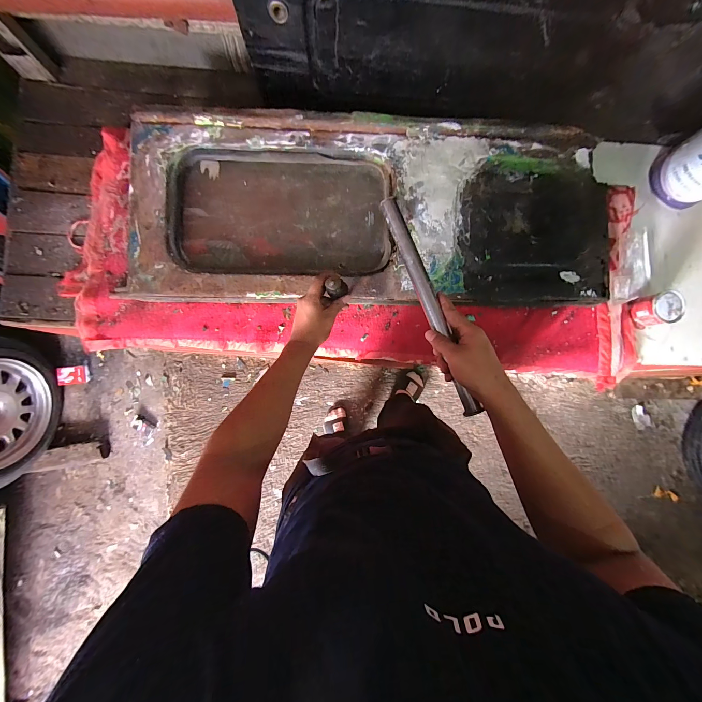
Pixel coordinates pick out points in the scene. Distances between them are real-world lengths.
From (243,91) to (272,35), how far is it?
22.9cm

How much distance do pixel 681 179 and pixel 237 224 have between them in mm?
1006

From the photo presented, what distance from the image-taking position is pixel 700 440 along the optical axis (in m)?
1.322

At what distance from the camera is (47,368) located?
1.275 metres

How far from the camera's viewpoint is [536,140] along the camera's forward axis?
647 millimetres

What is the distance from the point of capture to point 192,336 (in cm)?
66.7

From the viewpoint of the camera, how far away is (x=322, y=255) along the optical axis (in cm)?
63.7

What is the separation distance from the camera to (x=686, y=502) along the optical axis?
1.337m

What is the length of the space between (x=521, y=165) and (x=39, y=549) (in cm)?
218.3

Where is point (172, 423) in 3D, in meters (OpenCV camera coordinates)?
(-0.755, 0.307, 1.274)

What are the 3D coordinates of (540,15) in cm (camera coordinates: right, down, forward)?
(30.4, -53.6, 48.3)

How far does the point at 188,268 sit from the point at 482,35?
26.65 inches

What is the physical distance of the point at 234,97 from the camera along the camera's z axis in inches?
27.98

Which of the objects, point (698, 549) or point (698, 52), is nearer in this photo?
point (698, 52)

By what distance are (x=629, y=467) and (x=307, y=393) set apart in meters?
1.498

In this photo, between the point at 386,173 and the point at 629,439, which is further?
the point at 629,439

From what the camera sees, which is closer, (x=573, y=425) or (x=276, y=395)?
(x=276, y=395)

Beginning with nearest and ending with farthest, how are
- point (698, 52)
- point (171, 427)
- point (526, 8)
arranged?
1. point (526, 8)
2. point (698, 52)
3. point (171, 427)

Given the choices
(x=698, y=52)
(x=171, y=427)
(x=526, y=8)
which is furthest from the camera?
(x=171, y=427)

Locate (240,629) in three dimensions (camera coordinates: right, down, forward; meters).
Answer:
(-0.088, 0.222, 0.240)

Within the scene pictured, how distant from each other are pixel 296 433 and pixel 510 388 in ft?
3.510

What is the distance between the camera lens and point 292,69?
1.927ft

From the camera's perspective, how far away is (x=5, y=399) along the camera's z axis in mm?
1120
